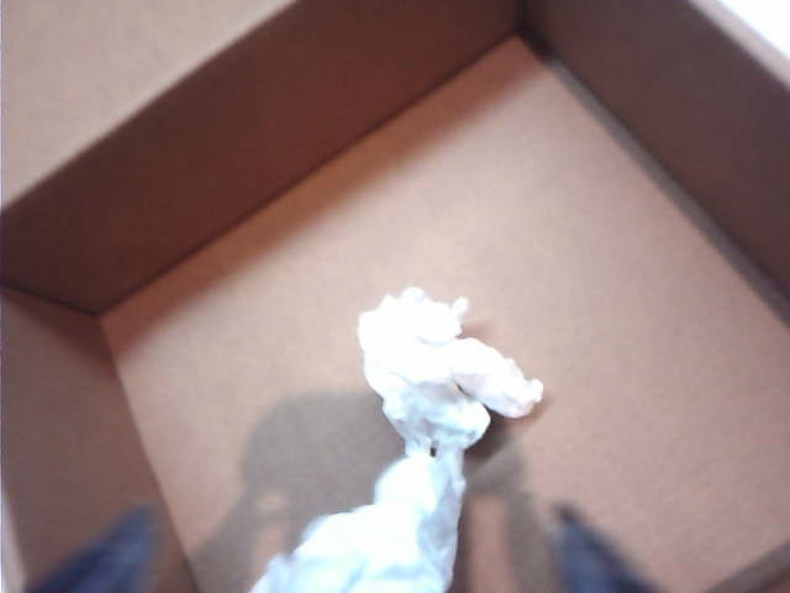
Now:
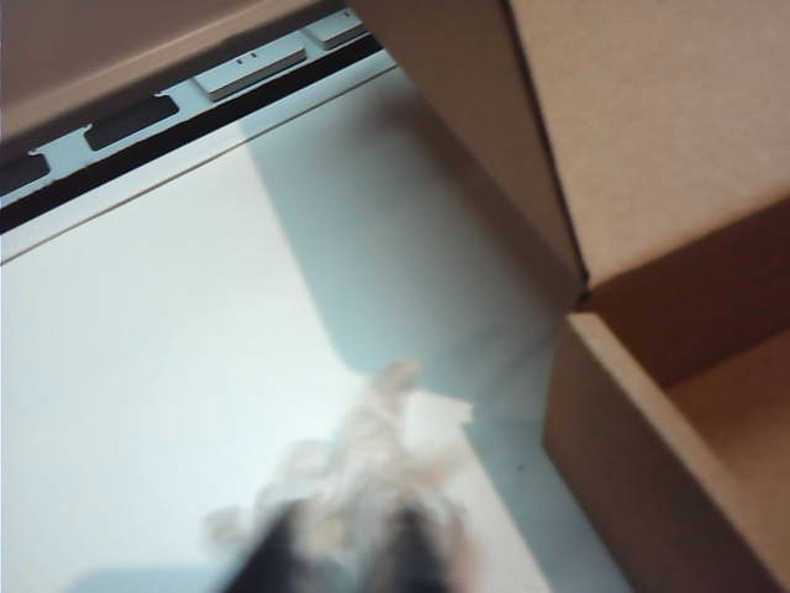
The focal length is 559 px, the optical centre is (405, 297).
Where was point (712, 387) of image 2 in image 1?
[204, 264]
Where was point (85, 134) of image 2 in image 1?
out of view
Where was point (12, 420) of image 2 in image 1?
out of view
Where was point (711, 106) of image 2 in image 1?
[74, 78]
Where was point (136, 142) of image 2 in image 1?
out of view
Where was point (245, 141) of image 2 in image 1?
out of view
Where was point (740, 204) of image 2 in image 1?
[47, 170]
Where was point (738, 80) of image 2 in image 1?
[103, 46]
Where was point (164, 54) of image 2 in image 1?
out of view
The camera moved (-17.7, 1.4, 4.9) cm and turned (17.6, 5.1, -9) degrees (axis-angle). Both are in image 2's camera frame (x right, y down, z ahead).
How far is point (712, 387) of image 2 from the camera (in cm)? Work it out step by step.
Match in image 1: (204, 264)
Lens distortion: small
Corrected for the turn = (204, 264) rotated by (-17.6, -5.1, 9) degrees = (135, 402)
Shift in x = 135 - 712 = -577 px
Pixels from centre = 135 - 405 = -270 px
Depth = (focal length × move right - pixels from centre × move ahead) / shift = (559 × (-17.7) - (-270) × 4.9) / (-577) = (-9894.3 - (-1323)) / (-577) = -8571.3 / (-577) = 14.9 cm
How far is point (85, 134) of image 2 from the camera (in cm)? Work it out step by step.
Match in image 1: out of view, so can't triangulate
Estimated depth ≈ 24.7 cm
